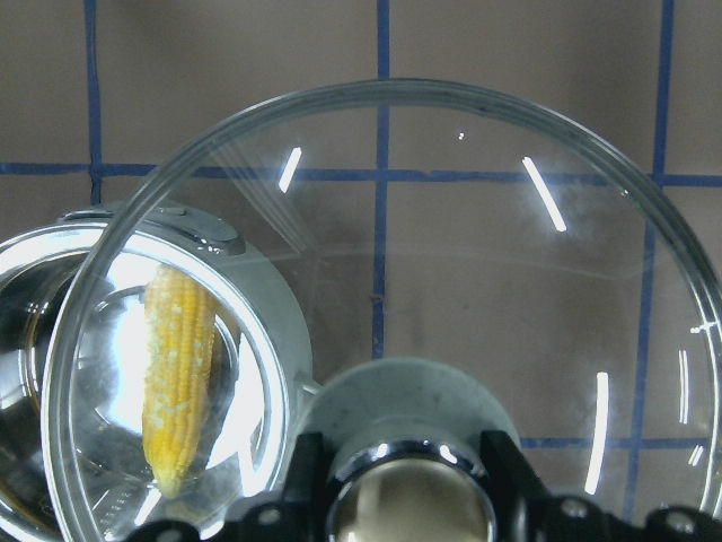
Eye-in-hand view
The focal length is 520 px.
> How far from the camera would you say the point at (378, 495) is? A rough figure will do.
12cm.
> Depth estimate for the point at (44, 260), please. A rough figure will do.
33cm.
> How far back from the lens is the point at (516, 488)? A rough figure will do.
12cm.
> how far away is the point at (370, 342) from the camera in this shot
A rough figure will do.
46cm.
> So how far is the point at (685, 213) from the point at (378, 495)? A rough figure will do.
44cm.
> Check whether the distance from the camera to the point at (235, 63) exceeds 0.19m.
Yep.
